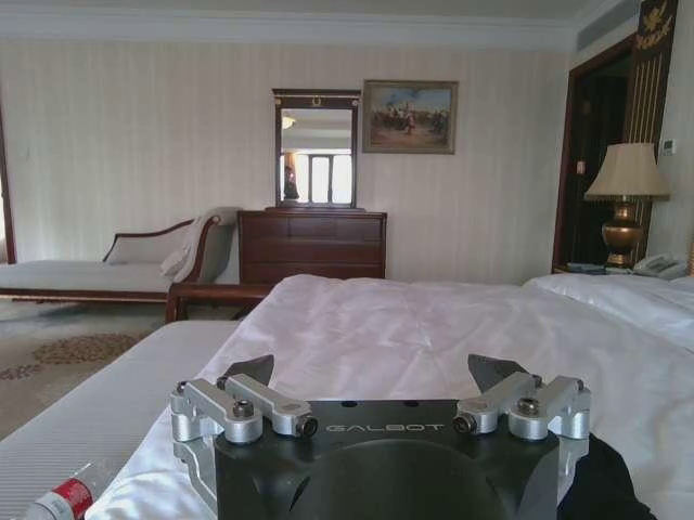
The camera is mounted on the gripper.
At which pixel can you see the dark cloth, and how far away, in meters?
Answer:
(607, 486), 0.48m
